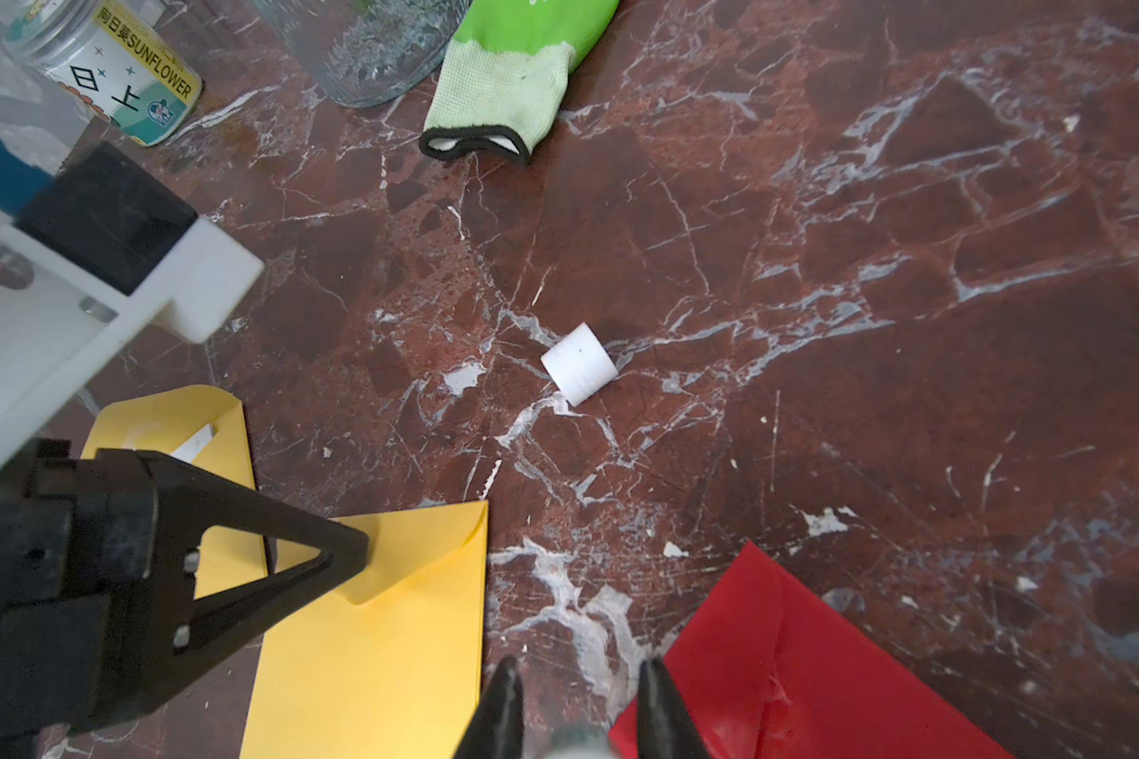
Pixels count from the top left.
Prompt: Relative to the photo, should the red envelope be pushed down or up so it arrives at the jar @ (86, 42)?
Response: up

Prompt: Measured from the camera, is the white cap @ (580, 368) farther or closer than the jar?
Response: closer

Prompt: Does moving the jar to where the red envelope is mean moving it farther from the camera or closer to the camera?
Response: closer

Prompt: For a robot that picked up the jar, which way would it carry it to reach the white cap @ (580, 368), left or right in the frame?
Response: right

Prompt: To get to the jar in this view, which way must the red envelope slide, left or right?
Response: left

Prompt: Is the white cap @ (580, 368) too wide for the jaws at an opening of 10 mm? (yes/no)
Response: yes

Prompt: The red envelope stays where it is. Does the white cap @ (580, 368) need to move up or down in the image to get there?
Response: down

